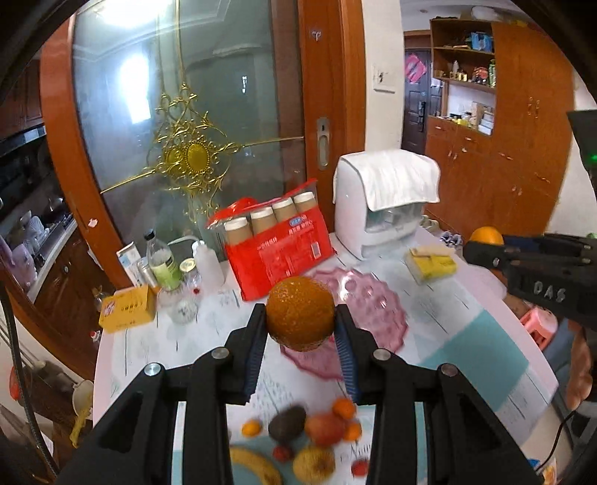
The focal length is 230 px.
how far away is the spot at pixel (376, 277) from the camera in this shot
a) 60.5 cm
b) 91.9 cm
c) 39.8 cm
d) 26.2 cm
a
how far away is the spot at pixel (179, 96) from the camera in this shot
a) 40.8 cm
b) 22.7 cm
a
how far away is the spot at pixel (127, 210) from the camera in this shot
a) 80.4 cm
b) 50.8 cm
b
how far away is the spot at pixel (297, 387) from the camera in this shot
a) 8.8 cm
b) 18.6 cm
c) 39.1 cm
c
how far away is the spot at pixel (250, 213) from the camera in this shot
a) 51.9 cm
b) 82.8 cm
a
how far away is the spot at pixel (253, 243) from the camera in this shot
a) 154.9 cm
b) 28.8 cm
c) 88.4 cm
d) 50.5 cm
d
